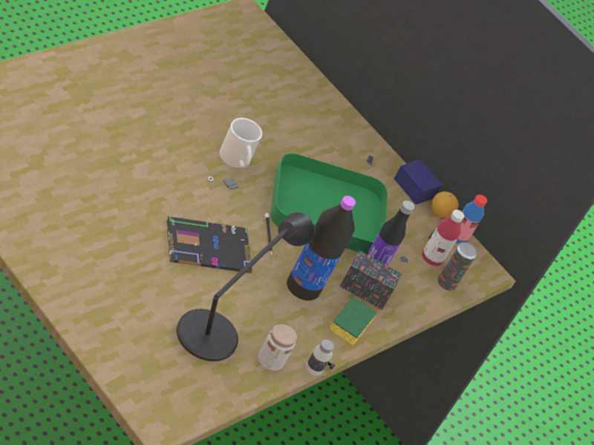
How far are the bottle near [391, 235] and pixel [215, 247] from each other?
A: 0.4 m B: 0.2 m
A: 0.4 m
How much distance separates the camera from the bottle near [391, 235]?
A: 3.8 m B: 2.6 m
A: 3.8 m
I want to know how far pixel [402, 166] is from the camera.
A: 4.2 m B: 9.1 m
A: 4.2 m
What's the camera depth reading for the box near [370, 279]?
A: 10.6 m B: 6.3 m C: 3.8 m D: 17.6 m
C: 3.8 m
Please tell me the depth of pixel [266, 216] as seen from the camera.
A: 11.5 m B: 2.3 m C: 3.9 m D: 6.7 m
C: 3.9 m
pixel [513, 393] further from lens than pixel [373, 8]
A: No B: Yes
B: Yes
